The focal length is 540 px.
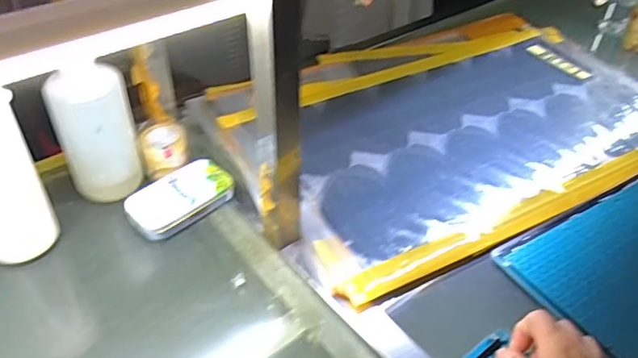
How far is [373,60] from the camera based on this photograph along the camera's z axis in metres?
0.833

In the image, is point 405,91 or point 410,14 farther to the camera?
point 410,14

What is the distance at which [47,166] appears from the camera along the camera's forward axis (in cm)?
58.4

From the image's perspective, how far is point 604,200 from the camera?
621 mm

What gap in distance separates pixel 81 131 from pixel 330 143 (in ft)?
0.958

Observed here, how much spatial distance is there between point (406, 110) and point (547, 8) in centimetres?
70.0

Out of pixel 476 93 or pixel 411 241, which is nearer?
pixel 411 241

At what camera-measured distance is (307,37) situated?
1727 millimetres

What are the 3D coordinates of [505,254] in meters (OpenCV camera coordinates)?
(0.195, 0.079, 0.563)

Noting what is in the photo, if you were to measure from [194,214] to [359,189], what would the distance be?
7.44 inches

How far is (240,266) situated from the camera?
1.766ft

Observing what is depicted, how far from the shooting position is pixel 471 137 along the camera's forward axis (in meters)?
0.698

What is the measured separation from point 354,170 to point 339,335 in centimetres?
22.2

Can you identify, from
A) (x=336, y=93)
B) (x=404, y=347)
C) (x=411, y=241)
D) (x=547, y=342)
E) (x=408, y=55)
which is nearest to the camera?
(x=547, y=342)

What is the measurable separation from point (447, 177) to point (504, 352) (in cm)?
23.1

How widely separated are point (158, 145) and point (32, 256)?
16.6cm

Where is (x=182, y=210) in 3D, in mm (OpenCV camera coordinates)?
(-144, 33, 568)

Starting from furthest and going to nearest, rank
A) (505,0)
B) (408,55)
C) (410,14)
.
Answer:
(410,14), (505,0), (408,55)

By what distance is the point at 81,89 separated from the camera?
1.684 ft

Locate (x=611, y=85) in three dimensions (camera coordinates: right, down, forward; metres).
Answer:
(0.427, -0.137, 0.786)

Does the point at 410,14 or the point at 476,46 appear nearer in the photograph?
the point at 476,46

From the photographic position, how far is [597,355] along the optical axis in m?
0.440

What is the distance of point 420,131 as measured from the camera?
27.78 inches
